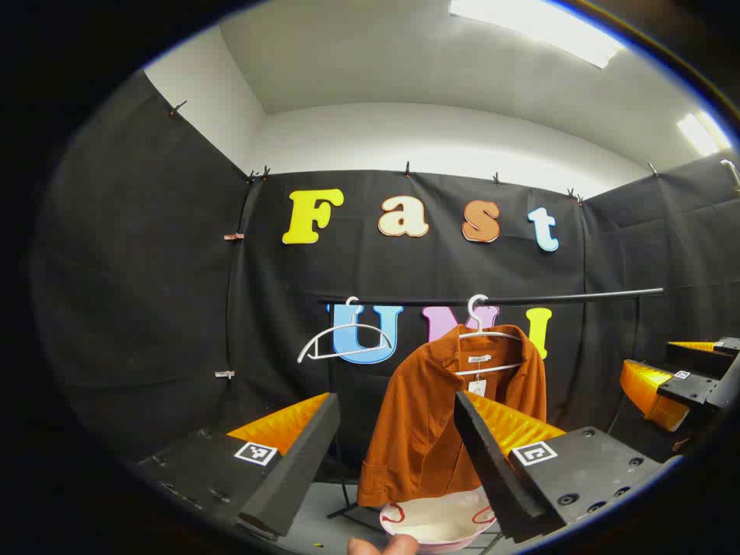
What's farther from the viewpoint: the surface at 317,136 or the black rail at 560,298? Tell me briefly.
The surface at 317,136, by depth.
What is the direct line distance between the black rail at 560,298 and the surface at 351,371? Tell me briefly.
Around 0.871 meters, point to point.
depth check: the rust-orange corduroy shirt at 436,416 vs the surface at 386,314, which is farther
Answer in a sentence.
The surface at 386,314 is the farther one.
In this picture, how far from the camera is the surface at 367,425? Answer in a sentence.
The camera is 0.947 meters from the surface at 367,425.
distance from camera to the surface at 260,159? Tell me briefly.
Around 1.828 meters.
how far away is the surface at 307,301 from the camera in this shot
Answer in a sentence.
It's 1.088 meters away.
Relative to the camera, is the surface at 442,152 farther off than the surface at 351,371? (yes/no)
Yes.
